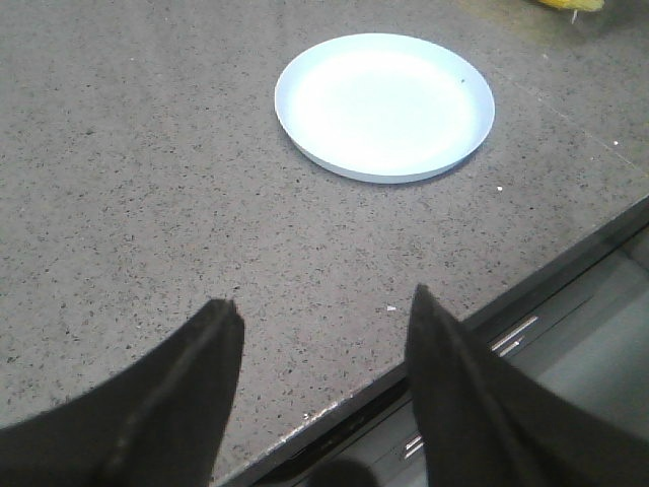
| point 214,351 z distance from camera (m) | 0.10 |
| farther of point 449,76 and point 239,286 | point 449,76 |
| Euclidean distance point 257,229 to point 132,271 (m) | 0.09 |
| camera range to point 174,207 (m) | 0.37 |
